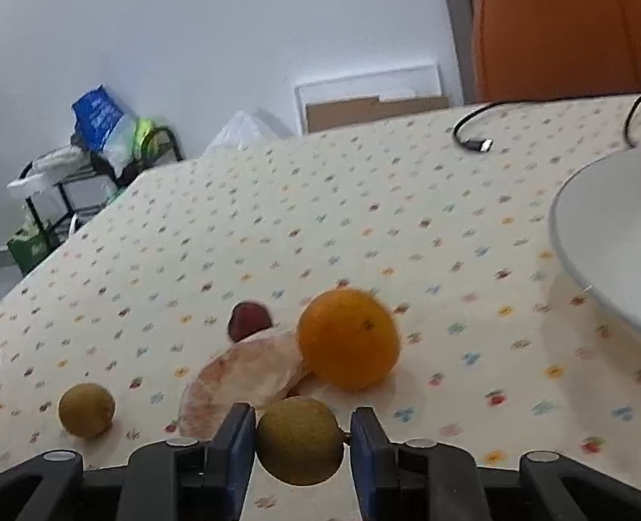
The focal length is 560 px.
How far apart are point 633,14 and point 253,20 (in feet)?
4.40

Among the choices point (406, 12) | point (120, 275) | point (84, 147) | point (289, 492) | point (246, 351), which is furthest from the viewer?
point (84, 147)

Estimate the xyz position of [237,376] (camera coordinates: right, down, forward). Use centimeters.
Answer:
(-3.6, 5.0, 24.3)

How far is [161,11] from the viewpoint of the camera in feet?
5.72

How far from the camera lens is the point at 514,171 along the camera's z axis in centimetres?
39.1

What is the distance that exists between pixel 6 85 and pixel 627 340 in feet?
7.92

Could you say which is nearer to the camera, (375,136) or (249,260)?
(249,260)

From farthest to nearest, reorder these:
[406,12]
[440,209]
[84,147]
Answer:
1. [84,147]
2. [406,12]
3. [440,209]

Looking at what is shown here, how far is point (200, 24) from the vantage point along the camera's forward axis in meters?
1.74

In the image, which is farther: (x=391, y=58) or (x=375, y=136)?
(x=391, y=58)

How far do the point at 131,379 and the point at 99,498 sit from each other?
8.42 inches

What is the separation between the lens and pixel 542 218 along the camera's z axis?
1.063 feet

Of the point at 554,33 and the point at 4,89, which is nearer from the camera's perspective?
the point at 554,33

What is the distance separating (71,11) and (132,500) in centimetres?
215.3

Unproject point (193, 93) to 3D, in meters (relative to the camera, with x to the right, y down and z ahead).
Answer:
(-0.438, -0.583, 1.878)

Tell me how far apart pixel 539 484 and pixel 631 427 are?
13.6 centimetres

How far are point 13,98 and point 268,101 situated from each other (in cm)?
111.8

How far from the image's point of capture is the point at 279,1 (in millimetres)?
1658

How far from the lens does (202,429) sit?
0.729ft

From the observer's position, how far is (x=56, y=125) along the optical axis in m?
2.06

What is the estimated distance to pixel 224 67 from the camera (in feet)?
5.93

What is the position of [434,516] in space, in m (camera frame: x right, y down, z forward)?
(0.016, 0.036, 0.073)

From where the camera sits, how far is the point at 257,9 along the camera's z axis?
1.69 m
